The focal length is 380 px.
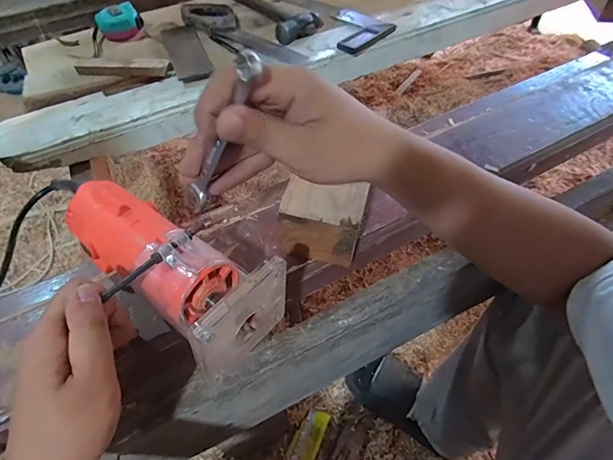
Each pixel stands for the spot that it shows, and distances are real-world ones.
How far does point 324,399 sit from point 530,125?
2.104 feet

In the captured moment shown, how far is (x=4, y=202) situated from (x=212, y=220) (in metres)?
1.108

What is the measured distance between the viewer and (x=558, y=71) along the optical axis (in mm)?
609

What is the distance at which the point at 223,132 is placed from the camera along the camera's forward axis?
225 mm

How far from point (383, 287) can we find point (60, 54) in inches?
27.84

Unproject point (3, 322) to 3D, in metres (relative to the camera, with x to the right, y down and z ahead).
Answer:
(-0.273, 0.083, 0.327)

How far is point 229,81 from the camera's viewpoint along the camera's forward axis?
8.88 inches

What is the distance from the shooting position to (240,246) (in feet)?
1.267

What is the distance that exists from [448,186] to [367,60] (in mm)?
477

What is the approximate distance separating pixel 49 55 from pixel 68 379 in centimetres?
69.6

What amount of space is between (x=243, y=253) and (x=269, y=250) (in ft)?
0.089

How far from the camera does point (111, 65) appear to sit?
24.56 inches

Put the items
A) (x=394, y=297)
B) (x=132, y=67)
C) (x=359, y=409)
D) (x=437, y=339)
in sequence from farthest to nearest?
(x=437, y=339)
(x=359, y=409)
(x=132, y=67)
(x=394, y=297)

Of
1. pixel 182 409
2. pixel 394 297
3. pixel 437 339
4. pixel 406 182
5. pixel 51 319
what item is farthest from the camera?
pixel 437 339

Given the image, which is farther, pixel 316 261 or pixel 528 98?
pixel 528 98

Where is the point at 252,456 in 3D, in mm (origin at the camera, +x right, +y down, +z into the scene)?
(-110, 453, 763)

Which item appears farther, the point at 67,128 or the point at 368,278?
the point at 368,278

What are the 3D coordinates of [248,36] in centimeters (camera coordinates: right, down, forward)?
(-10.5, -34.4, 68.1)

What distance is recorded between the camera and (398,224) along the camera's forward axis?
1.350 feet

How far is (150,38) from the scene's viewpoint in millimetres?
703

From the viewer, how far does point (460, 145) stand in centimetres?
47.9

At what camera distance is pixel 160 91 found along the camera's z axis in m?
0.601
